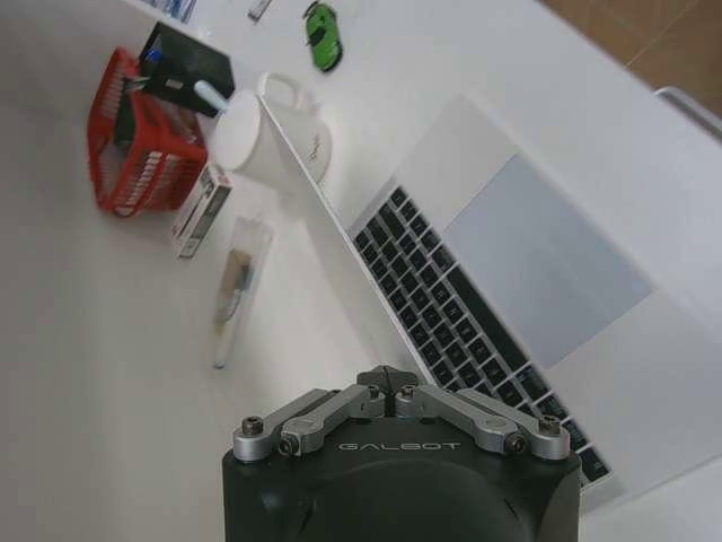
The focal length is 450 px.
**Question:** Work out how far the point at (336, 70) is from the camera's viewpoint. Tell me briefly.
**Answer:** Close to 50.3 cm.

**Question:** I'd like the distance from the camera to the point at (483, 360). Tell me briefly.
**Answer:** That's 33.3 cm.

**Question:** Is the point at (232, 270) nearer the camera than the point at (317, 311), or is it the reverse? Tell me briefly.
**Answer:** Pretty sure it's the point at (317, 311).

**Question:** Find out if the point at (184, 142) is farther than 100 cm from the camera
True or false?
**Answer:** false

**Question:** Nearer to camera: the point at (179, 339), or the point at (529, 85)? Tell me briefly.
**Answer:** The point at (529, 85) is closest.

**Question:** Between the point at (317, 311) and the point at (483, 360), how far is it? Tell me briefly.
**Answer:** Roughly 20.5 cm in a straight line.

